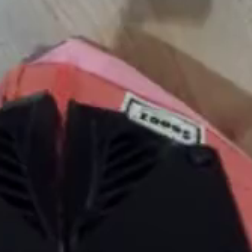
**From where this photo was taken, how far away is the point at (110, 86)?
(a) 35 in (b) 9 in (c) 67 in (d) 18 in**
(b)

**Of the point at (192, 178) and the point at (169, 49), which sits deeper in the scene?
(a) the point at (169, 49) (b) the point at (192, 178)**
(a)

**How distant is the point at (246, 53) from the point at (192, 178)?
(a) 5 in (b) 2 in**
(a)

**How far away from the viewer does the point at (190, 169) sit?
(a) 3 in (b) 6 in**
(b)

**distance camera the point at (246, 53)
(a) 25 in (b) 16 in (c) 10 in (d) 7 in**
(c)

